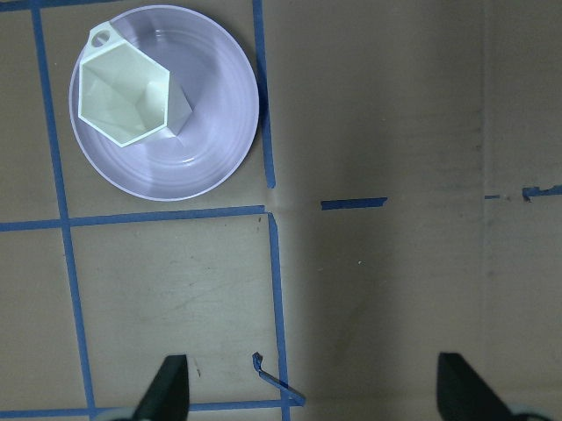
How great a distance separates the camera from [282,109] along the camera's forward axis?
1.459 feet

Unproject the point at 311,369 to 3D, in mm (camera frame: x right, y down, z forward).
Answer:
(32, 193, 489)

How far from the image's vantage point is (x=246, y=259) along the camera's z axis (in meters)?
0.47

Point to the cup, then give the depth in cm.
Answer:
(123, 92), 41.3 cm

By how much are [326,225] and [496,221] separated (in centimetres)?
19.2

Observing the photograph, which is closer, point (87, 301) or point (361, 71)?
point (361, 71)

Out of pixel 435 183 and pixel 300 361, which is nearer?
pixel 435 183

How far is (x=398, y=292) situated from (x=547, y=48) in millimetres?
309

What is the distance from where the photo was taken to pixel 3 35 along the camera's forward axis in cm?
44.1

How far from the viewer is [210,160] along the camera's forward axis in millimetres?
448

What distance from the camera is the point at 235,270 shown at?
1.553 feet

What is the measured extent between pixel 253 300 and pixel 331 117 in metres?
0.23

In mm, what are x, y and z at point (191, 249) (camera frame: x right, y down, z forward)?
(-108, 46, 471)

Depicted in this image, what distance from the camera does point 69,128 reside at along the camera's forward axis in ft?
1.49

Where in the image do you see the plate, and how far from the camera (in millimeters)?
[193, 158], 451 millimeters

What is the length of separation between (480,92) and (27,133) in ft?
1.65

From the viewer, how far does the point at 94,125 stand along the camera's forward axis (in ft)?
1.15

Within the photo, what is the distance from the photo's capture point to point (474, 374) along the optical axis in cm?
12.7
